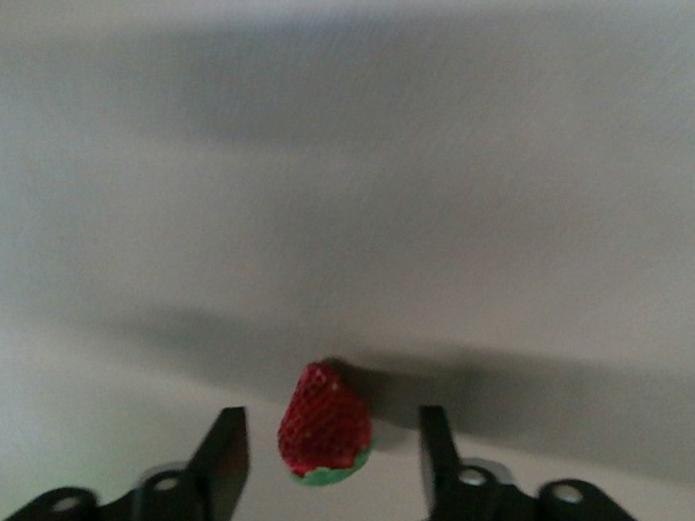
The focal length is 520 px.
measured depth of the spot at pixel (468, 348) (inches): 6.1
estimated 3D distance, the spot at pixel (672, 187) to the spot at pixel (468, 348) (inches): 2.7
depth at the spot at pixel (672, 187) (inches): 4.6
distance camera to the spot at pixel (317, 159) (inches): 5.8
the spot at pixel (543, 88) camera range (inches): 4.7
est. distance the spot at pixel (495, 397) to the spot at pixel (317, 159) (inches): 3.5
